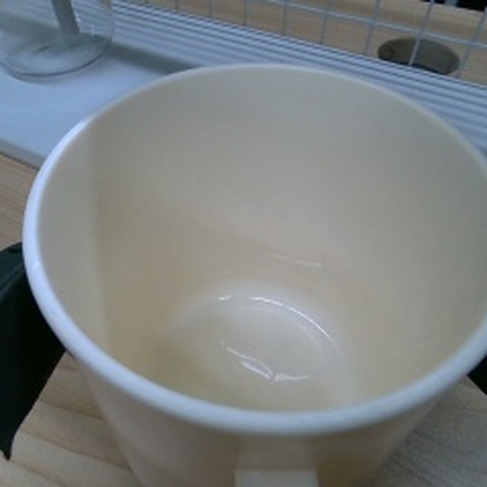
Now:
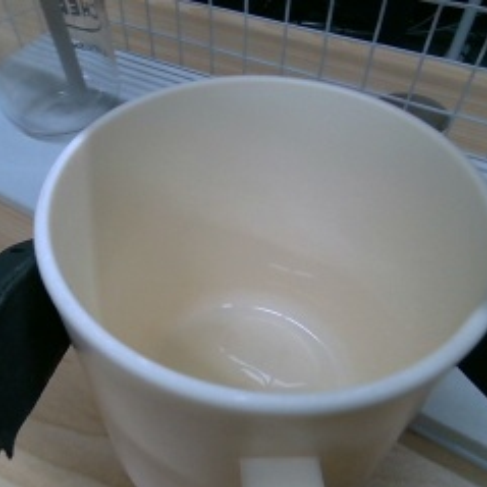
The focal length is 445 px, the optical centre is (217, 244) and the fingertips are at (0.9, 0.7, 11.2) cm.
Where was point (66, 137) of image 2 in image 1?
[56, 80]
